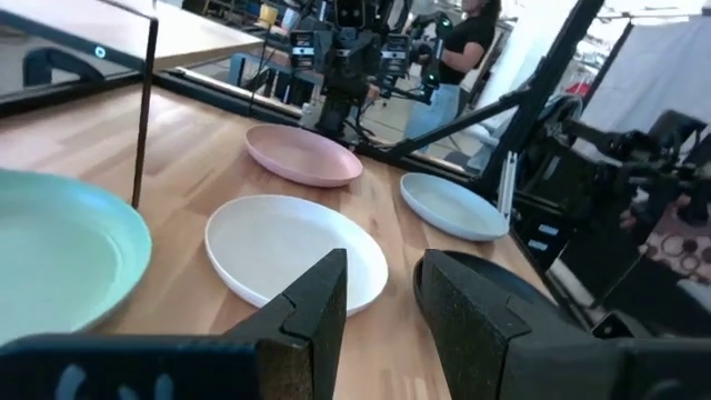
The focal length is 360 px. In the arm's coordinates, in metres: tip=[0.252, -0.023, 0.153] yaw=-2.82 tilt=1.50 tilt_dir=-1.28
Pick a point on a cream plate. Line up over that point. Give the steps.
Cream plate: at (294, 250)
Spot straight below the gripper: below the image
Error right in the image: about -0.026 m
Error up in the image: about 0.242 m
Image right, in the arm's axes = (cos(yaw), sin(yaw)) = (cos(-2.82), sin(-2.82)) = (-0.949, -0.316)
Image up, in the arm's axes = (-sin(yaw), cos(yaw)) = (0.316, -0.949)
Move = error right * image right + error up * image up = -0.026 * (-0.949, -0.316) + 0.242 * (0.316, -0.949) = (0.101, -0.221) m
Goal = tip + move = (0.252, -0.023) + (0.101, -0.221) = (0.353, -0.244) m
Length of the move = sqrt(0.101^2 + (-0.221)^2) = 0.243 m
Lined up to begin with (within 0.02 m)? 0.243 >= 0.02, so no
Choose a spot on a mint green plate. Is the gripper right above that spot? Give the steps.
Mint green plate: at (56, 250)
Spot straight below the gripper: below the image
Error right in the image: about -0.206 m
Error up in the image: about 0.149 m
Image right, in the arm's axes = (cos(yaw), sin(yaw)) = (cos(-2.82), sin(-2.82)) = (-0.949, -0.316)
Image up, in the arm's axes = (-sin(yaw), cos(yaw)) = (0.316, -0.949)
Move = error right * image right + error up * image up = -0.206 * (-0.949, -0.316) + 0.149 * (0.316, -0.949) = (0.243, -0.076) m
Goal = tip + move = (0.252, -0.023) + (0.243, -0.076) = (0.495, -0.099) m
Length of the move = sqrt(0.243^2 + (-0.076)^2) = 0.255 m
Lined up (within 0.02 m)? 0.255 >= 0.02, so no
